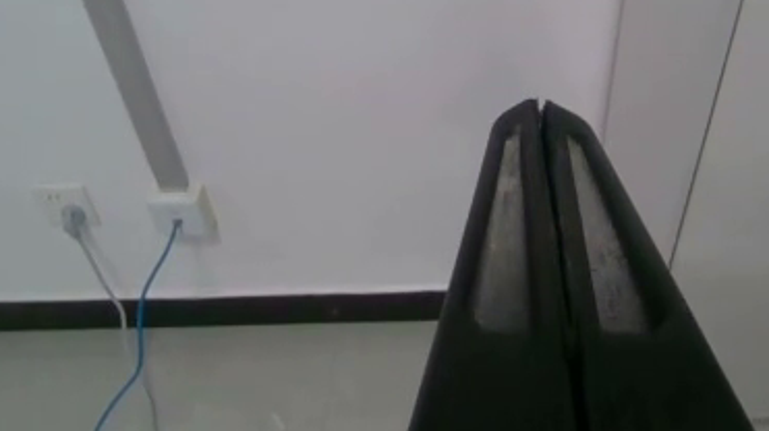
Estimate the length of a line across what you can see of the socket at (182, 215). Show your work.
Actual size ≈ 7.9 cm
Edges: (156, 222), (211, 209)
Size in pixels = sqrt((211 - 156)^2 + (222 - 209)^2) = 57 px
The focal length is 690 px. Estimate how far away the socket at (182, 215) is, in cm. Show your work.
Distance from the camera = focal length * actual size / size in pixels = 690 * 7.9 / 57 = 95.6 cm
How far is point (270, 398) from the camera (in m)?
1.049
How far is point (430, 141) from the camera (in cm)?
90.5
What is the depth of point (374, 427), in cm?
102.0
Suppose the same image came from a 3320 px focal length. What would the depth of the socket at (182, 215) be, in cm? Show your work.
Distance from the camera = focal length * actual size / size in pixels = 3320 * 7.9 / 57 = 460.1 cm
